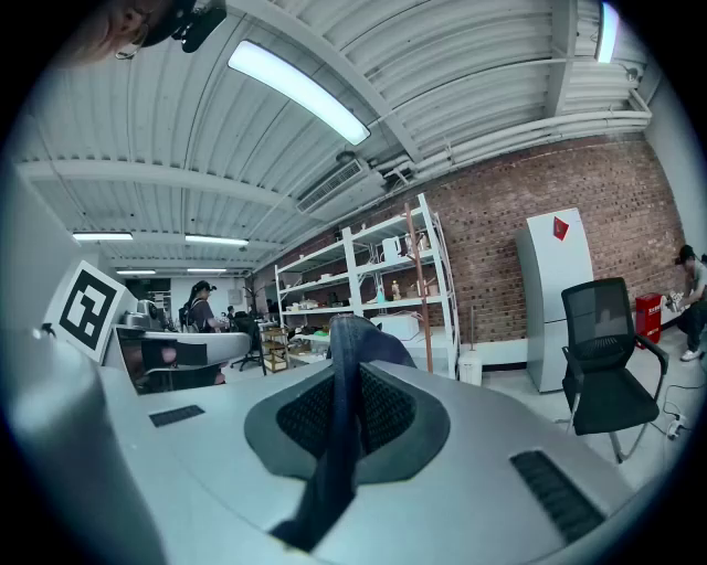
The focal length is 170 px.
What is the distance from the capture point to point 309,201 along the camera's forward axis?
7.411 ft

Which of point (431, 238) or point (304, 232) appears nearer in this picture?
point (431, 238)

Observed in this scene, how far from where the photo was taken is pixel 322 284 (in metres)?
2.482

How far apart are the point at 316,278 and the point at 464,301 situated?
2612 millimetres

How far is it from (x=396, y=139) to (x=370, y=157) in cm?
39.7

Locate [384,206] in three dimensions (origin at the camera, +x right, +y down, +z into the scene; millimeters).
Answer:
(461, -1102, 2381)

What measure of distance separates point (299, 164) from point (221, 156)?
3.101ft

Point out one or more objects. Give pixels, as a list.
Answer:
- coat rack [424, 289]
- cap [335, 465]

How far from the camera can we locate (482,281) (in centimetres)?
160.9

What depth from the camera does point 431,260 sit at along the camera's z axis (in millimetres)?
1929

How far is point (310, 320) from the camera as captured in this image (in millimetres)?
3370

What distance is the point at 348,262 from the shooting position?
6.458ft

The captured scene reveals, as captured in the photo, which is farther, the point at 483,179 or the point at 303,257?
the point at 303,257

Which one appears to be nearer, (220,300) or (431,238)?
(431,238)

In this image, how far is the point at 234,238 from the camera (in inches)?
105.44

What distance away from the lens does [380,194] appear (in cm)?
224.4

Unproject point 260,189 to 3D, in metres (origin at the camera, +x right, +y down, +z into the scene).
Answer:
(-1.340, -1.287, 2.015)

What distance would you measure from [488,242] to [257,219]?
3687 millimetres
